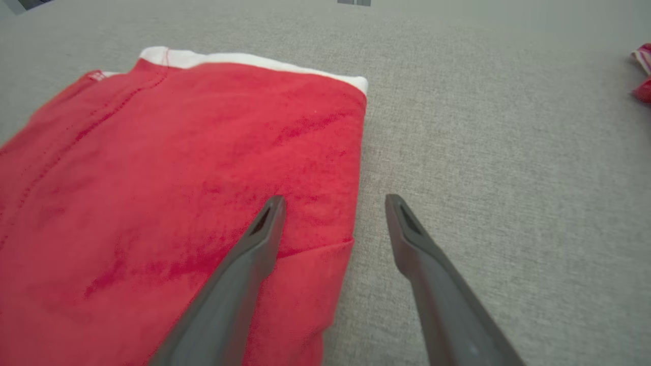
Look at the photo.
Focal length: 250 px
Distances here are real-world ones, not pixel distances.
What's the straight distance from the point at (481, 255) over to the point at (361, 277)? 60 mm
Give an estimate of the distance between the point at (515, 318) and the point at (138, 94). 204 mm
What's the depth to the point at (570, 134)? 162 mm
